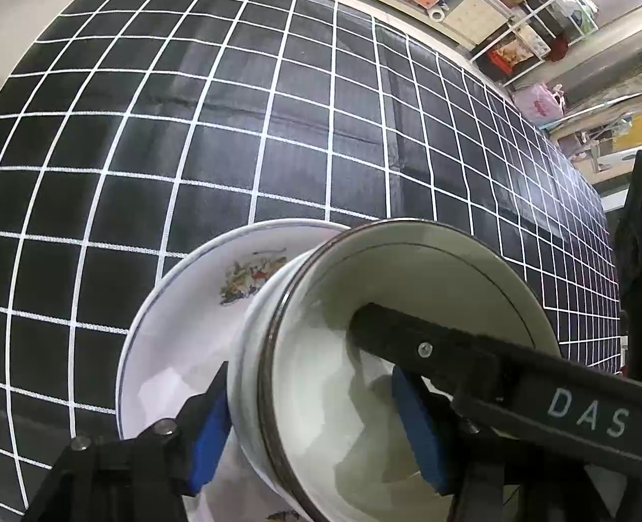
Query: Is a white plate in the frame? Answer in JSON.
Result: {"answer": true}
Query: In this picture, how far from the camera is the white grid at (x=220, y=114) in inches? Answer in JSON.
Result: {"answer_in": 7.6}
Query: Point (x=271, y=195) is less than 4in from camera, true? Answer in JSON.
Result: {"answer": false}
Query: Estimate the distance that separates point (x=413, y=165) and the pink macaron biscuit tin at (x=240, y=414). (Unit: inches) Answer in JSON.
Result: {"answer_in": null}
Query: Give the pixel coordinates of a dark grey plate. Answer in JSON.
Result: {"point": null}
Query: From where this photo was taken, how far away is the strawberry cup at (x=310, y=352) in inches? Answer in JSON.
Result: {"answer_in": null}
